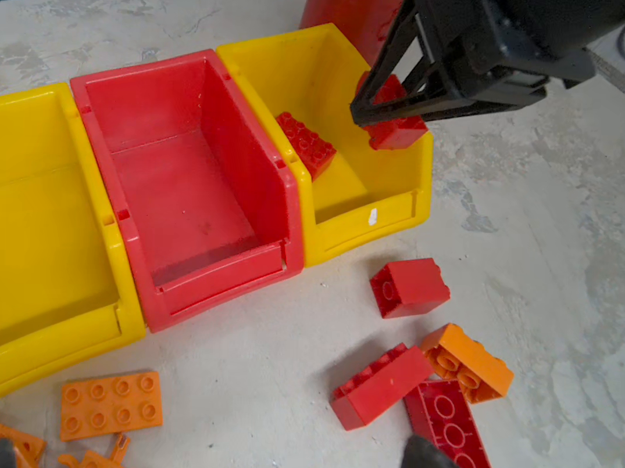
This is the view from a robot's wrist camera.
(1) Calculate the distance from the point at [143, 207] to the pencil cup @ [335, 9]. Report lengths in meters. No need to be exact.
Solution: 0.24 m.
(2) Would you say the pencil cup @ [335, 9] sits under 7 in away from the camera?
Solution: No.
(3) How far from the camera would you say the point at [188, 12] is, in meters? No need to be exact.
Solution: 0.46 m.
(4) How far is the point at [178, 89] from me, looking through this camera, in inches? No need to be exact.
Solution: 12 in.
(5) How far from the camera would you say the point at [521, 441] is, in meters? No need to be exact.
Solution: 0.32 m.
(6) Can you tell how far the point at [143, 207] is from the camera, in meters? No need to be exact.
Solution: 0.31 m.
